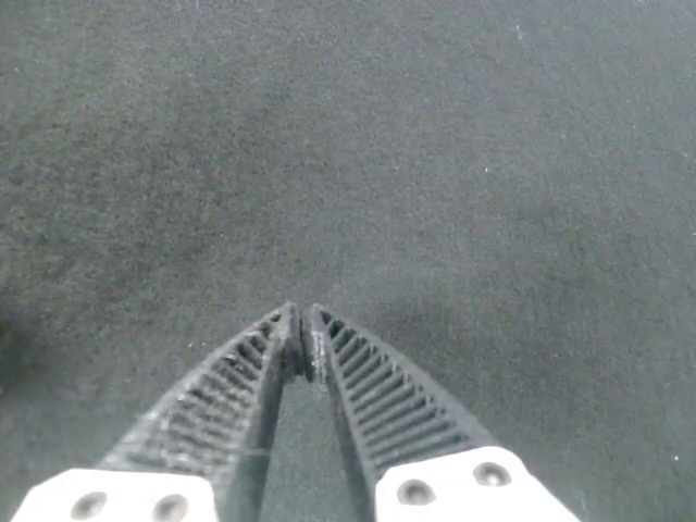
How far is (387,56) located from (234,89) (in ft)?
0.24

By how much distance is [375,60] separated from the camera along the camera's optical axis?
23.2 cm

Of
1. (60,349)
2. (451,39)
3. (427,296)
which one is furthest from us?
(451,39)

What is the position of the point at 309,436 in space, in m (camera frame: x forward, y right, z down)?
(0.168, -0.011, 0.062)

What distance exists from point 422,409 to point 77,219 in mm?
151

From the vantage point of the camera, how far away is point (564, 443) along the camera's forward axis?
179mm

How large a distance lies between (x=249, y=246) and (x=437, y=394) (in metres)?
0.11

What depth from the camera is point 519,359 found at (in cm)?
18.8

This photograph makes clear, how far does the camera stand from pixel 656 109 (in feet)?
0.81

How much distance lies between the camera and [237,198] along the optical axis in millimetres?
196

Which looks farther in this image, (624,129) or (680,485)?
(624,129)

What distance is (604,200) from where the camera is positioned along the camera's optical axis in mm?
221

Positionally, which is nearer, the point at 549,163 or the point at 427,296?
the point at 427,296

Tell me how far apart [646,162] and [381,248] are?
0.14 meters

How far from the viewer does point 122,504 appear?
0.07m

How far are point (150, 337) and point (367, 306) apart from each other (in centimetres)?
7.8

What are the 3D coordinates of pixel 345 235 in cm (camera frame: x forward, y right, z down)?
(19.6, 0.1, -0.7)

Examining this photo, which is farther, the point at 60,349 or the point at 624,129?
the point at 624,129

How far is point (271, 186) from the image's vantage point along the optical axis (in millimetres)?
200

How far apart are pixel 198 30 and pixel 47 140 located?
8.1 cm

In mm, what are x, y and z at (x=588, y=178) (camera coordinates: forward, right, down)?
(225, 112, -34)

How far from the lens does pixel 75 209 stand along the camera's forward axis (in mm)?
185

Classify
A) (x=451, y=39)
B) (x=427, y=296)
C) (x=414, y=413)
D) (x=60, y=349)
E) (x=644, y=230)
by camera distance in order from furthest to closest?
(x=451, y=39) > (x=644, y=230) > (x=427, y=296) > (x=60, y=349) > (x=414, y=413)
